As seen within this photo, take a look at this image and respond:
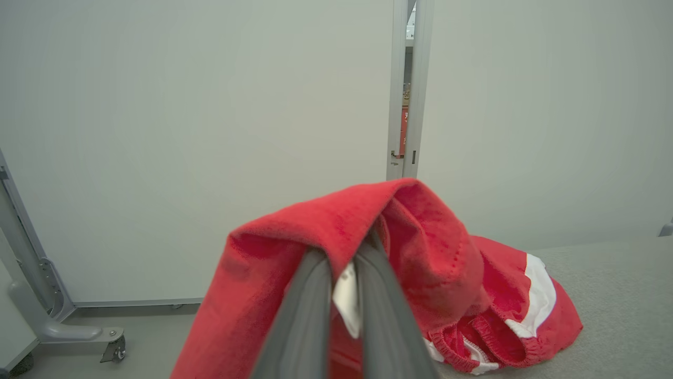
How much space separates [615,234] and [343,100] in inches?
37.61

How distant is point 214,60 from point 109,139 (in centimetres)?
32.2

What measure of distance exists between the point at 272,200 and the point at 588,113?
2.780 feet

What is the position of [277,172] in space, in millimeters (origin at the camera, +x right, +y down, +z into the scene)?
(-152, -93, 659)

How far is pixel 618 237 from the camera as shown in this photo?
78.7 centimetres

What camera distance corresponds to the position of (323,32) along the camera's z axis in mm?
542

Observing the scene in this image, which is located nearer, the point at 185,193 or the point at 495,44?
the point at 495,44

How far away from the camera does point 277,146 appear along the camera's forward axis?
2.085ft

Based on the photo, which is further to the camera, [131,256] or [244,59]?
[131,256]

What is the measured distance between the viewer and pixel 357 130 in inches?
25.08

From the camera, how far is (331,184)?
2.235 ft

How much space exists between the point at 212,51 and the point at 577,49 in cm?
82.9

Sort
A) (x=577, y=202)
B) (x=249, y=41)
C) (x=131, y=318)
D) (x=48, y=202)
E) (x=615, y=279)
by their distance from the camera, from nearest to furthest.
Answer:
(x=615, y=279) < (x=249, y=41) < (x=48, y=202) < (x=577, y=202) < (x=131, y=318)

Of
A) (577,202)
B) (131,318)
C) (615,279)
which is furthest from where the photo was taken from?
(131,318)

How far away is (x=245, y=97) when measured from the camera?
0.584 metres

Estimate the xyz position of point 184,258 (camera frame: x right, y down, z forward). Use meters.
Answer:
(-0.436, 0.143, 0.732)

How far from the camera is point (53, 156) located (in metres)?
0.602

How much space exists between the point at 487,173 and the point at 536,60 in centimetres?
27.9

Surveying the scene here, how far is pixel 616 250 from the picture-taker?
0.451m

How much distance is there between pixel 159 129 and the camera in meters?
0.596

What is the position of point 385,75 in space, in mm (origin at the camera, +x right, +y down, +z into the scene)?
(111, -306, 590)

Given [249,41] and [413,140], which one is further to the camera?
[413,140]

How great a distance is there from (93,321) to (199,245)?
0.498 m
